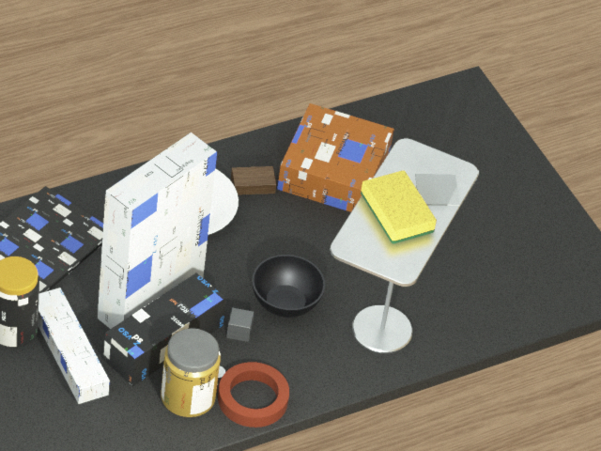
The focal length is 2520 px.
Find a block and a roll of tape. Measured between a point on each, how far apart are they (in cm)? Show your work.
Block: pixel (239, 324), depth ≈ 397.3 cm
Roll of tape: pixel (248, 413), depth ≈ 387.0 cm
Offset across the image ≈ 13.4 cm
Depth offset = 397.3 - 387.0 = 10.3 cm
Total distance = √(offset across the image² + depth offset²) = √(13.4² + 10.3²) = 16.9 cm
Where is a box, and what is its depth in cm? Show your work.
Location: (70, 348)
Edge pixels: (53, 354), (86, 337)
Span in the image = √((86 - 53)² + (354 - 337)²) = 37 px
Real span ≈ 5.8 cm
Distance from the camera = focal length × real span / span in the image = 2520 × 5.8 / 37 = 395.0 cm
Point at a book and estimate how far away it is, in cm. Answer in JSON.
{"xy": [50, 236], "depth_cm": 409.2}
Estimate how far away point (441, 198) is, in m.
3.846
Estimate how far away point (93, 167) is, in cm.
539.7
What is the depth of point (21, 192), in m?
5.328
